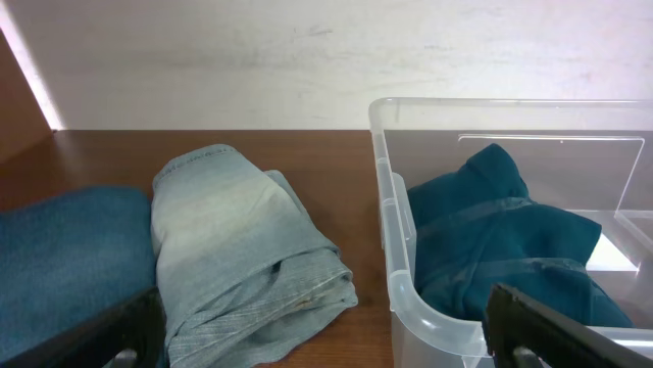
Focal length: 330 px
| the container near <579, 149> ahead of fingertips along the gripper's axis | 27cm. |
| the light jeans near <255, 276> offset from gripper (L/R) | Left: 6cm. |
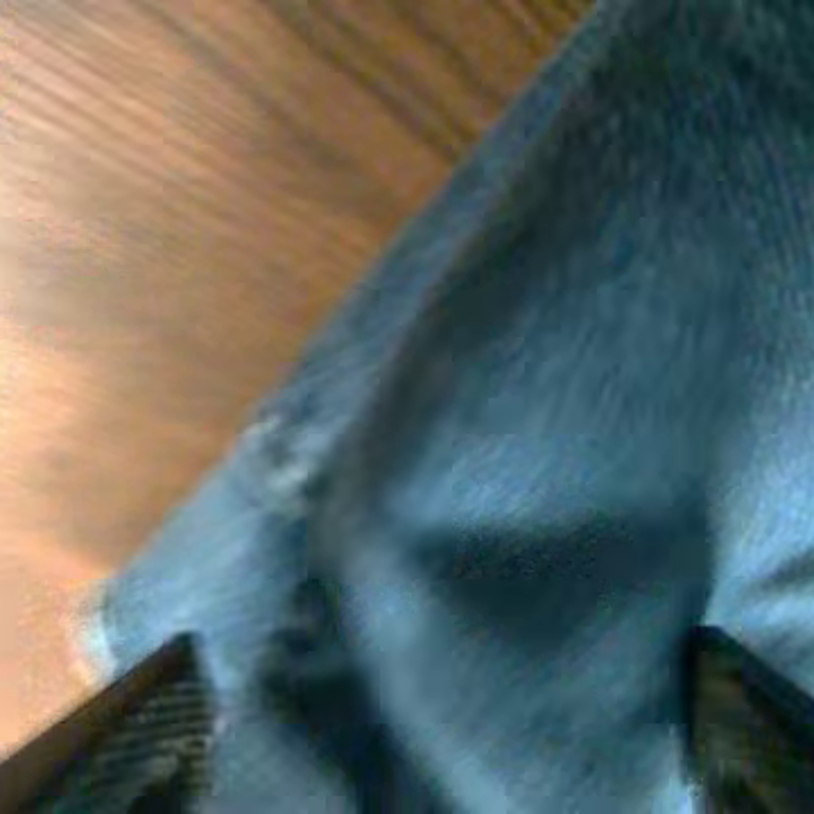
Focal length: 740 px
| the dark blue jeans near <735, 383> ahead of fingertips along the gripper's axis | 2cm. |
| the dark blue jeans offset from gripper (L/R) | Right: 4cm. |
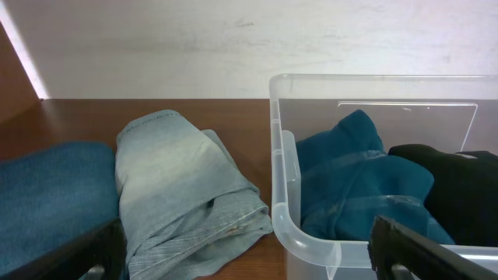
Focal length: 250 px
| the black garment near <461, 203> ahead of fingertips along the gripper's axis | 12cm. |
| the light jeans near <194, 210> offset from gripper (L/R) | Left: 6cm. |
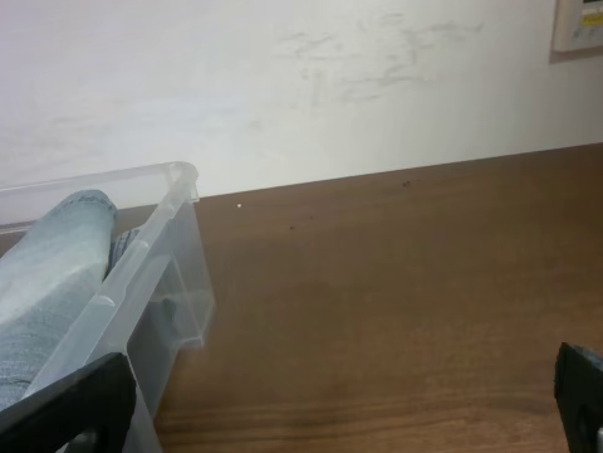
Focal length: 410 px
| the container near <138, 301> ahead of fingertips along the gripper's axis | 11cm. |
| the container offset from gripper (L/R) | Left: 10cm. |
